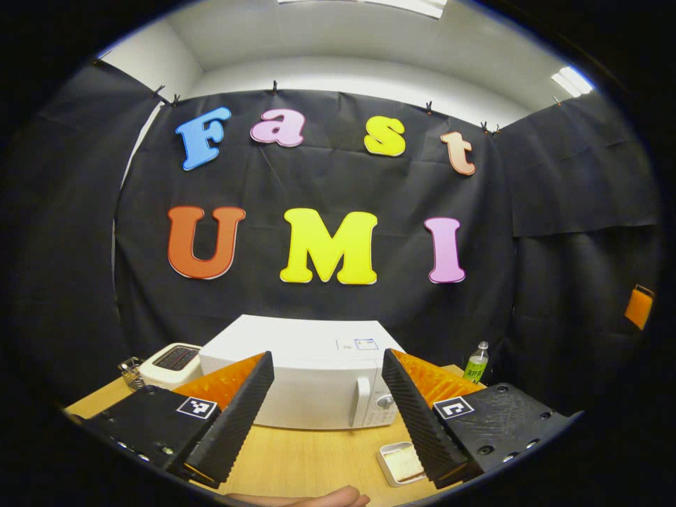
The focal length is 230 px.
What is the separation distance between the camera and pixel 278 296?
0.77 meters

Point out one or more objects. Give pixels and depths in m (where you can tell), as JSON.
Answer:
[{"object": "white toaster", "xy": [172, 364], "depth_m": 0.353}, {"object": "small wire basket", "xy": [130, 372]}, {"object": "green bottle", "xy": [477, 362], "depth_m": 0.475}, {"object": "white microwave oven", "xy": [307, 384], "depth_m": 0.338}]

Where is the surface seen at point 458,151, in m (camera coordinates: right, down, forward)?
(0.590, -0.571, 0.886)

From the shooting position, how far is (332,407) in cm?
34.6

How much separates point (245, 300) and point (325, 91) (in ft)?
3.72

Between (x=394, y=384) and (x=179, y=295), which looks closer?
(x=394, y=384)

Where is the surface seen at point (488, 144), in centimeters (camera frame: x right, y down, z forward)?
(84.7, -69.7, 91.6)

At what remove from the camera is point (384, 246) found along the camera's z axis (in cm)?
85.1

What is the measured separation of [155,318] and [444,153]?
59.03 inches

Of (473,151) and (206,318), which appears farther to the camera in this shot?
(473,151)

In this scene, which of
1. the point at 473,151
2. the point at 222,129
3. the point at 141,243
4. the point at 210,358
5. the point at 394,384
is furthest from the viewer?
the point at 473,151

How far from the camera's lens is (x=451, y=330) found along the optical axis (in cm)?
81.5

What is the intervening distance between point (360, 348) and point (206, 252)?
2.106 feet

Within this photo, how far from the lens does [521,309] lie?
2.497 ft

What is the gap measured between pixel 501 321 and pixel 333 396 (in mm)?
939

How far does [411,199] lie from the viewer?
867mm

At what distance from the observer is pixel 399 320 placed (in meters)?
0.81

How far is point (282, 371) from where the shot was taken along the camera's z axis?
0.33 m
